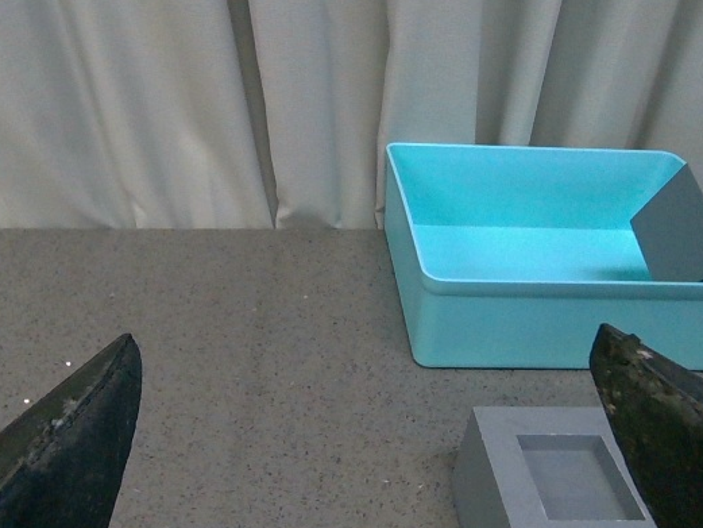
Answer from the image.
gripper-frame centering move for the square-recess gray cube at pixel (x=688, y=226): right: 0.293 metres, down: 0.130 metres
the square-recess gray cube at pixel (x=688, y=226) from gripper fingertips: 0.438 metres
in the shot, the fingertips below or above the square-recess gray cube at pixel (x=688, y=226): below
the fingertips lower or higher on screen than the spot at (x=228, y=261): lower
